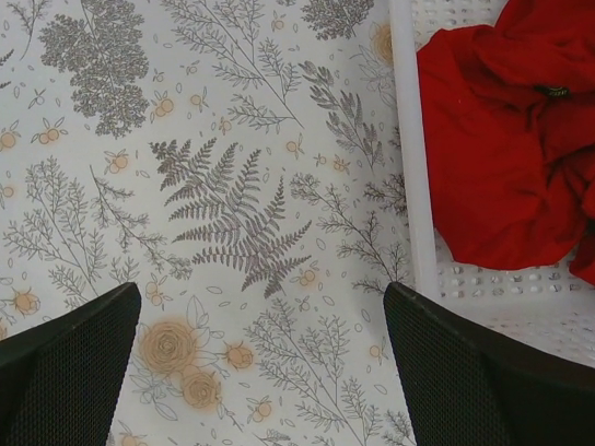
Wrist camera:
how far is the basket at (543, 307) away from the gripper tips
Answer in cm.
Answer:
30.0 centimeters
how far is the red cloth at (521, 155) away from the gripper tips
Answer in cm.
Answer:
26.0 centimeters
